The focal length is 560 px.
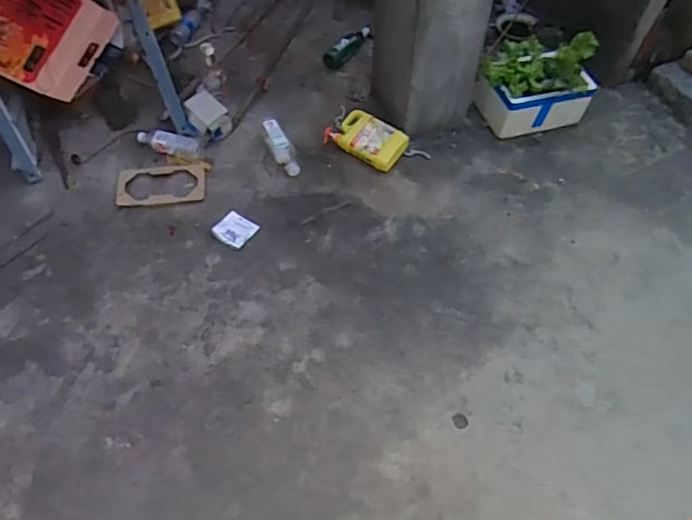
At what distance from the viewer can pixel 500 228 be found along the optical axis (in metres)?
1.70

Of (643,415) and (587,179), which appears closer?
(643,415)

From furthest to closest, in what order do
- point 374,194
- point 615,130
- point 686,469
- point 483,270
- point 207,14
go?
1. point 207,14
2. point 615,130
3. point 374,194
4. point 483,270
5. point 686,469

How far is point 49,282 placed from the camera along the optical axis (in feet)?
5.17

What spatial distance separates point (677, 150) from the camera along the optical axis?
1.92m

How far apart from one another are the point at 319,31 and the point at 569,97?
99.3 centimetres

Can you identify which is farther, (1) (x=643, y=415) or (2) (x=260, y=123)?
(2) (x=260, y=123)

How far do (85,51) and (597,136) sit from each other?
5.839 feet

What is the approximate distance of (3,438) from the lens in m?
1.34

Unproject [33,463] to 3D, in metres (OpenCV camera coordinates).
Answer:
(-0.745, 0.486, 1.325)

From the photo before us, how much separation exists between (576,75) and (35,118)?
5.906 ft

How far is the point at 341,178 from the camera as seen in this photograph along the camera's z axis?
1.80 metres

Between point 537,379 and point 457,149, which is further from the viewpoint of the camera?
point 457,149

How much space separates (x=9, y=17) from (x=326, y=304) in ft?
4.70

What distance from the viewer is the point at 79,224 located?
5.537 ft

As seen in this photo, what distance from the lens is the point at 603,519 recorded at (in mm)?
1244

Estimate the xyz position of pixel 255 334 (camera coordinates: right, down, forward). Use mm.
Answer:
(-242, 201, 1494)

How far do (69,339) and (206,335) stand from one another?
36.1 centimetres

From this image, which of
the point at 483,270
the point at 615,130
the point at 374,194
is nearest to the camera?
the point at 483,270

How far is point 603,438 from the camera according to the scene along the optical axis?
135.2 centimetres

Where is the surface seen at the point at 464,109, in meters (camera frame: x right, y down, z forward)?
(0.396, -0.506, 1.865)

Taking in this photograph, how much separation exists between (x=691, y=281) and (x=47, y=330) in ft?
5.93

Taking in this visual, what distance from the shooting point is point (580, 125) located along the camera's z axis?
1965 mm
